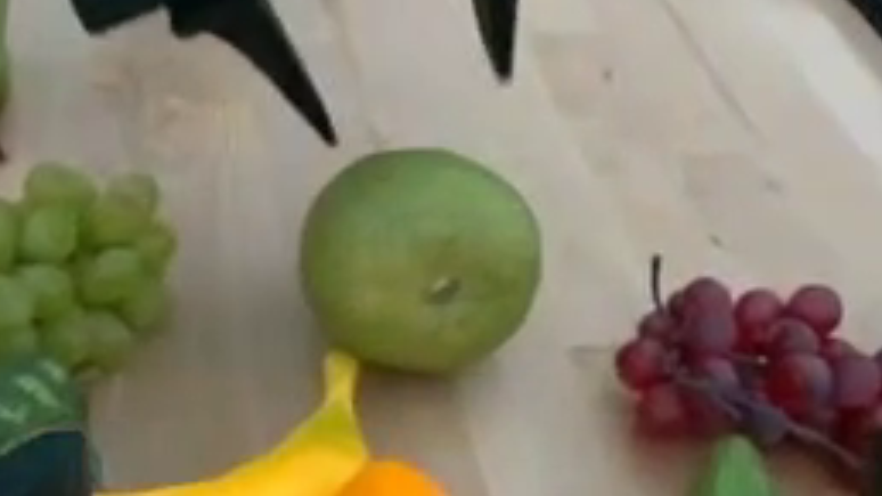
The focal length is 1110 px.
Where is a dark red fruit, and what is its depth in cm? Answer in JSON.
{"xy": [815, 306], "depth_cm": 37.5}
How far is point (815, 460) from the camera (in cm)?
38.1
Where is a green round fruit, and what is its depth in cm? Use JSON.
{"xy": [418, 227], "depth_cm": 34.6}
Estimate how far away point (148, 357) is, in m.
0.376
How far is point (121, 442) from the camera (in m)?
0.351
